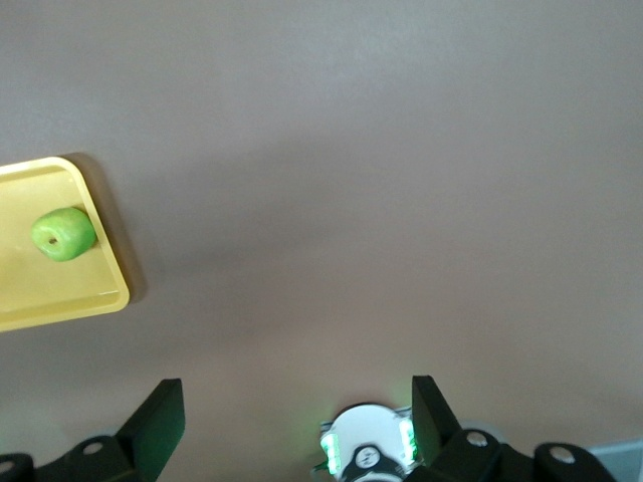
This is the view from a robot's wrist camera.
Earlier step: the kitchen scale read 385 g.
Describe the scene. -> A yellow tray holding a green apple sits at the left on a plain grey surface. Black gripper fingers show along the bottom edge, with a white rounded device with glowing green lights between them. Part of a pale bluish object is visible at the lower right.
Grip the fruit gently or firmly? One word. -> Gently
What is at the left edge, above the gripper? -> It is a yellow tray with a green apple in it.
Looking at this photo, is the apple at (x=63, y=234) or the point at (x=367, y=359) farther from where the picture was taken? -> The point at (x=367, y=359) is further.
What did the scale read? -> 385 g
